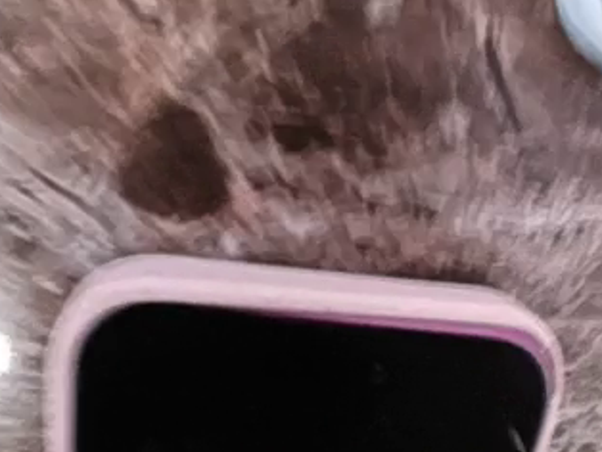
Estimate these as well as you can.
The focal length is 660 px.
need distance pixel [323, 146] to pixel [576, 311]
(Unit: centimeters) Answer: 5.2 centimeters
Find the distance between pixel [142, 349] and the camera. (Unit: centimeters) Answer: 8.4 centimeters
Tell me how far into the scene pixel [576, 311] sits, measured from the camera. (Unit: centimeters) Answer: 10.4 centimeters
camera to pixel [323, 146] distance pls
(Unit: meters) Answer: 0.092 meters
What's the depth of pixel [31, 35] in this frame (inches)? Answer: 3.3 inches
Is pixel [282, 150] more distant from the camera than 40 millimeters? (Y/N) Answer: Y
